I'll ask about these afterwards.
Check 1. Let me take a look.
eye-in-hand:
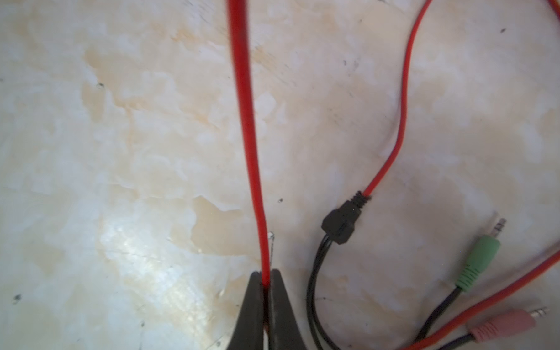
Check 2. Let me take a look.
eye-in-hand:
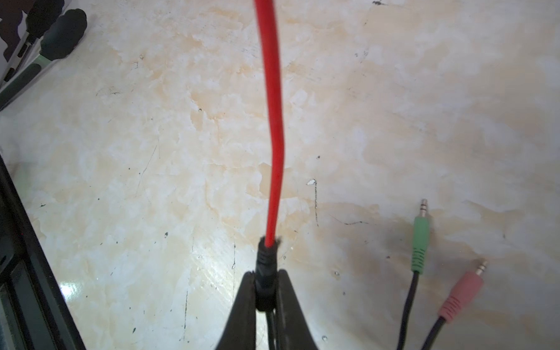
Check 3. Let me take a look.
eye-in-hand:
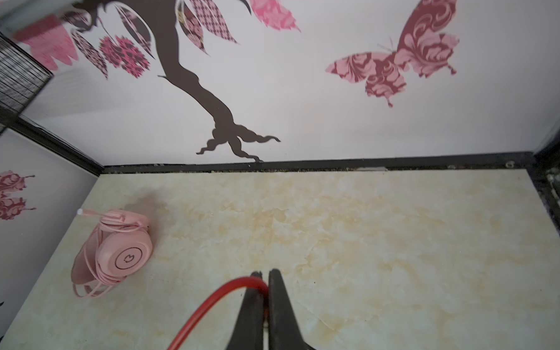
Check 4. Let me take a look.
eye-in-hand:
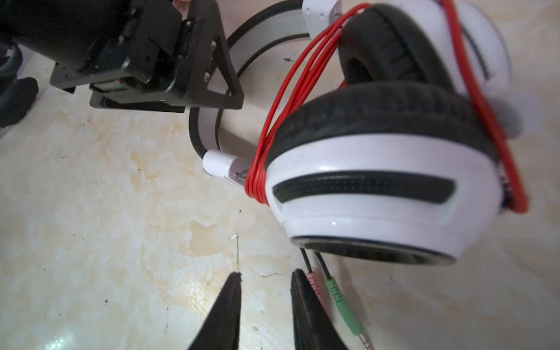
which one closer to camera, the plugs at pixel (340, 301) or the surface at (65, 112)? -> The plugs at pixel (340, 301)
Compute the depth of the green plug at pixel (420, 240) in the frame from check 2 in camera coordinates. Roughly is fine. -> Approx. 15 centimetres
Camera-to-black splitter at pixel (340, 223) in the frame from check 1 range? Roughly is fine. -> Approx. 13 centimetres
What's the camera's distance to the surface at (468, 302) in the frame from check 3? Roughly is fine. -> Approx. 33 centimetres
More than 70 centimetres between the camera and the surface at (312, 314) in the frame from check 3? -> No
